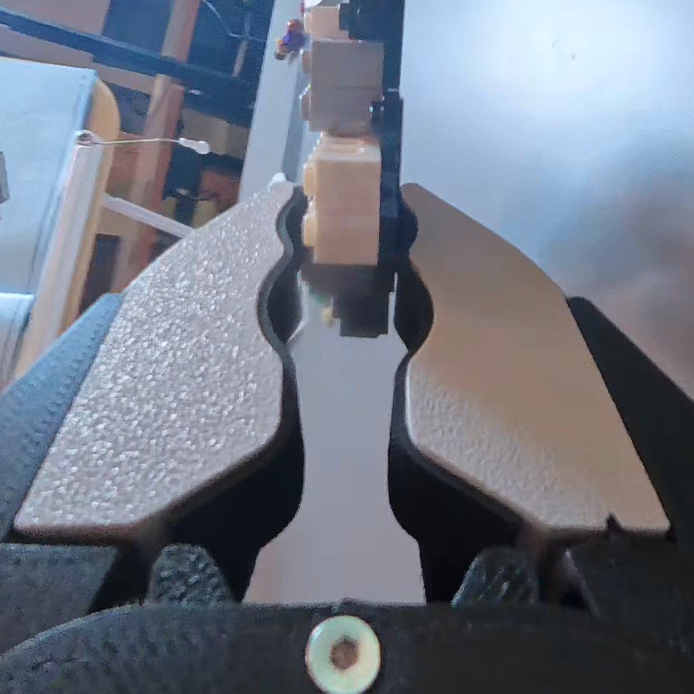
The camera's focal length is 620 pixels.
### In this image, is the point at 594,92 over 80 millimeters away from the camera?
yes

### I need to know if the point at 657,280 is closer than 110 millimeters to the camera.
no

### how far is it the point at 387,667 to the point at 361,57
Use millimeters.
85 millimeters

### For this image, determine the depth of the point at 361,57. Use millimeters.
96 millimeters

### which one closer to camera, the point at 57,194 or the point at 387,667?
the point at 387,667

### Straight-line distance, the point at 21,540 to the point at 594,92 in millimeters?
203 millimeters

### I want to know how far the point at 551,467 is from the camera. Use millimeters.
73 millimeters

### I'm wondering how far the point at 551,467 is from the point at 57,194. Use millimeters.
440 millimeters

